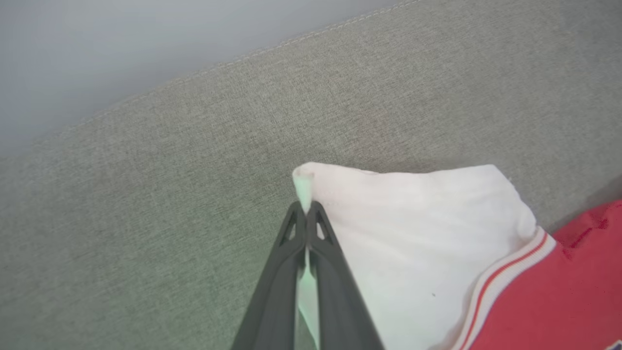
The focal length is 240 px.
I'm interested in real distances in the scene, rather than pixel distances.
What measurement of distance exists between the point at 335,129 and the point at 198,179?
0.087 metres

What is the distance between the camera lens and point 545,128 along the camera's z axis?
16.2 cm

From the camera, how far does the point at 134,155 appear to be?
13.6 centimetres

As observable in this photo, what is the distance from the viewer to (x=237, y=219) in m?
0.135

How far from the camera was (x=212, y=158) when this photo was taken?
13.9cm

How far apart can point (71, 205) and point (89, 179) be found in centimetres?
1.8

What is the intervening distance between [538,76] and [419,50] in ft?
0.325

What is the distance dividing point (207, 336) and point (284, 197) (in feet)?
0.281

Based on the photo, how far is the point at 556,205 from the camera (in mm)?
152

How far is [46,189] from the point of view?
12.9cm

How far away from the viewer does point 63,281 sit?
0.123m

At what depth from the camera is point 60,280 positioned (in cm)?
12.2

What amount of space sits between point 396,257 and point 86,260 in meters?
0.180

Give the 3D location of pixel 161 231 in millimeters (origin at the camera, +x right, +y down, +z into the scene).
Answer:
(-82, 36, 131)

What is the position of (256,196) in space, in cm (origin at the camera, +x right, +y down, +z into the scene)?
(-3.1, 1.7, 13.7)

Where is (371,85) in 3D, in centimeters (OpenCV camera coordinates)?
(4.1, -5.3, 15.5)

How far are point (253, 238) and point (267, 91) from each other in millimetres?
90

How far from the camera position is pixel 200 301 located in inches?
5.01
